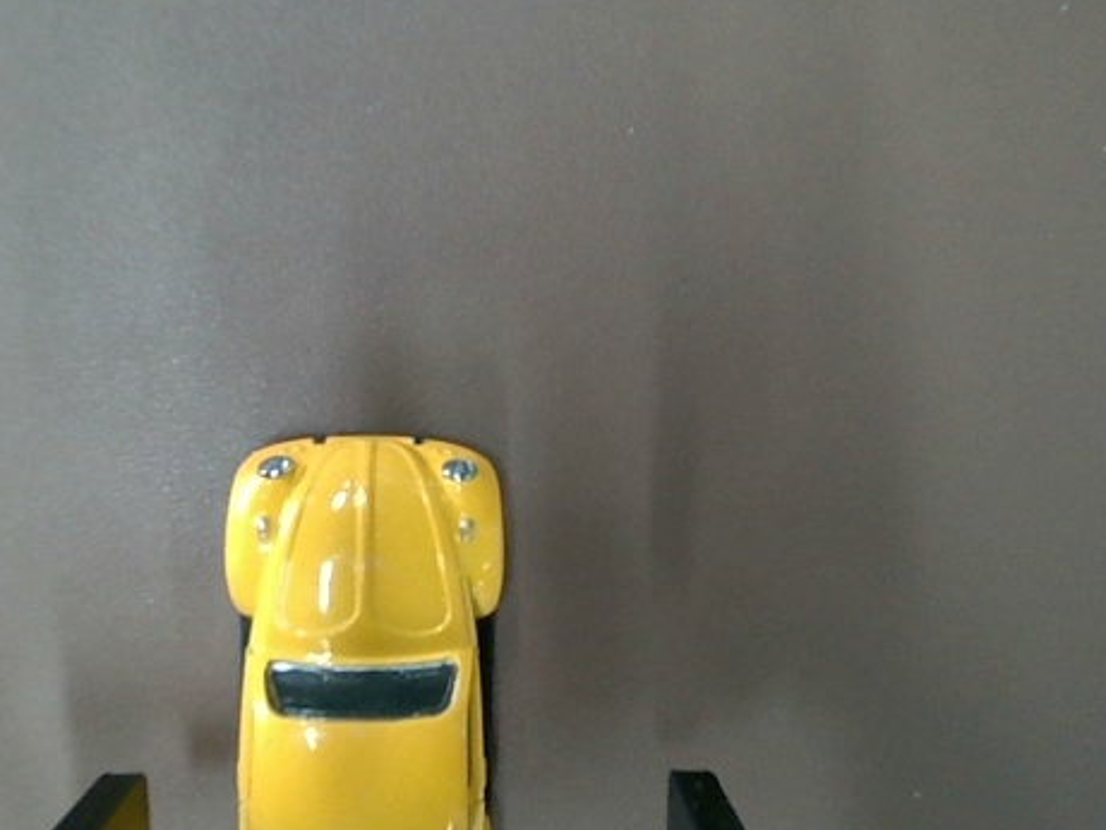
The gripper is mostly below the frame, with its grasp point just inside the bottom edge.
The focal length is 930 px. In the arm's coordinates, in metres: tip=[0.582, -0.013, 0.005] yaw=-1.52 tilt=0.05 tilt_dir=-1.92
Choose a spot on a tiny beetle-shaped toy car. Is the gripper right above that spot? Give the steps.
Tiny beetle-shaped toy car: pixel (363, 732)
Spot straight below the gripper: (409, 793)
Offset right in the image ≈ -0.007 m
Offset up in the image ≈ 0.018 m
Image right, in the arm's axes = (cos(yaw), sin(yaw)) = (cos(-1.52), sin(-1.52)) = (0.051, -0.999)
Image up, in the arm's axes = (-sin(yaw), cos(yaw)) = (0.999, 0.051)
Move = offset right × image right + offset up × image up = -0.007 × (0.051, -0.999) + 0.018 × (0.999, 0.051) = (0.018, 0.008) m
New position = tip + move = (0.582, -0.013) + (0.018, 0.008) = (0.600, -0.005) m
Distance to move = √(0.018² + 0.008²) = 0.01970 m
Lined up (within 0.02 m)? 0.01970 < 0.02, so yes
